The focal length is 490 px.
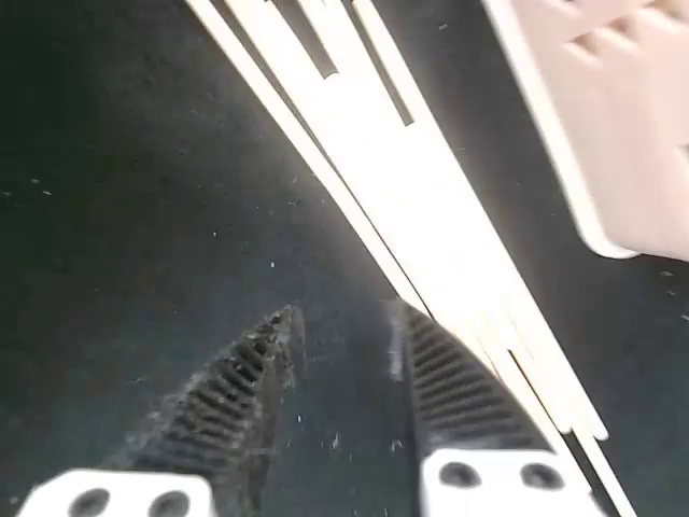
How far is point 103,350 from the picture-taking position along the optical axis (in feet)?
0.56

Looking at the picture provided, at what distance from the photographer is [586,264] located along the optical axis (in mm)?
197

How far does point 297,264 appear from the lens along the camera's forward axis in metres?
0.18

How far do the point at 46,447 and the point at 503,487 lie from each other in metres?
0.16

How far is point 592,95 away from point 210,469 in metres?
0.15

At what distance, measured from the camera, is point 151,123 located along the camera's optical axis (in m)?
0.16

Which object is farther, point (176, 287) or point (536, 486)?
point (176, 287)

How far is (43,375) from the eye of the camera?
0.17m

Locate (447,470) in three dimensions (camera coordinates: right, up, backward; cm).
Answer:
(1.7, -3.5, -7.8)

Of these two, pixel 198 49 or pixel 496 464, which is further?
pixel 198 49

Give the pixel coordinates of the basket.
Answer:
[614, 120]

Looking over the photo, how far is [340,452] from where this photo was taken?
19.1cm

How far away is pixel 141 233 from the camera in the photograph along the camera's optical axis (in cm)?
16.7

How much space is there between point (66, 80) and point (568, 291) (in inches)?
7.76

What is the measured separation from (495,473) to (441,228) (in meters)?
0.12

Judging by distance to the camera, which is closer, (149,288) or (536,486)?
(536,486)

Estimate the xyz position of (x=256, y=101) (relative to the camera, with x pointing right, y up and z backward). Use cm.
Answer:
(-2.8, 5.1, -16.7)

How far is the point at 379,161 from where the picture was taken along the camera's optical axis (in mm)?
175
